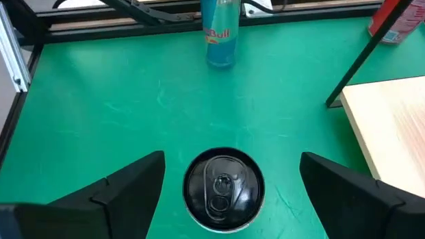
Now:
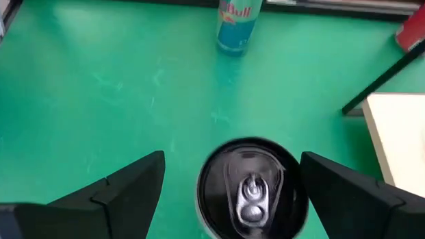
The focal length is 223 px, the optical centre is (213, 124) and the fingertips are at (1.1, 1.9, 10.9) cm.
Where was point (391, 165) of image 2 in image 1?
[372, 153]
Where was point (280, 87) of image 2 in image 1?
[268, 91]
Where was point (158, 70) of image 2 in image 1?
[160, 92]
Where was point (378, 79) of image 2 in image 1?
[348, 73]
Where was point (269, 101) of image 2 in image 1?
[260, 105]
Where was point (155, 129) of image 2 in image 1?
[163, 144]
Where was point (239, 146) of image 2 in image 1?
[214, 155]
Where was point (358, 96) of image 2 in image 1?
[335, 90]
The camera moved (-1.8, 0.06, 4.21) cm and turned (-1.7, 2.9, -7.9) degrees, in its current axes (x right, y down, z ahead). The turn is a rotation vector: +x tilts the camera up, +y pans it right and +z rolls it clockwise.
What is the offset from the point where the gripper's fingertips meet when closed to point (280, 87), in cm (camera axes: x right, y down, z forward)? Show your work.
In image 1: (268, 91)
Lens distortion: small
With the camera's turn undone = (268, 91) rotated by (1.7, -2.9, 7.9) degrees = (261, 92)
Parallax in x = 261 - 280 = -19 px
Pixels from centre = 261 - 213 = 48 px
Depth = (focal length * move right - pixels from centre * move ahead) / parallax = (223 * (-1.8) - 48 * 4.21) / (-19) = (-401.4 - 202.08) / (-19) = -603.48 / (-19) = 31.8 cm
Right of the camera = (x - centre x) * depth / focal length = (280 - 213) * 31.8 / 223 = 9.6 cm
Down from the camera = (y - centre y) * depth / focal length = (87 - 124) * 31.8 / 223 = -5.3 cm
Offset = (right, down, depth) - fingertips = (9.6, -5.3, 31.8) - (1.1, 1.9, 10.9) = (8.5, -7.2, 20.9) cm
Is that point where the fingertips would close? no
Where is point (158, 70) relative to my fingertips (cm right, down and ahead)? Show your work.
In image 1: (160, 92)
Lens distortion: small
With the camera's turn undone = (160, 92) rotated by (1.7, -2.9, 7.9) degrees = (153, 77)
Parallax in y = 77 - 70 = 7 px, too small to triangulate
Depth ~ 30.7 cm
Right of the camera = (x - centre x) * depth / focal length = (158 - 213) * 30.7 / 223 = -7.6 cm
Down from the camera = (y - centre y) * depth / focal length = (70 - 124) * 30.7 / 223 = -7.4 cm
Offset = (right, down, depth) - fingertips = (-7.6, -7.4, 30.7) - (1.1, 1.9, 10.9) = (-8.7, -9.3, 19.8) cm
Is that point where the fingertips would close? no
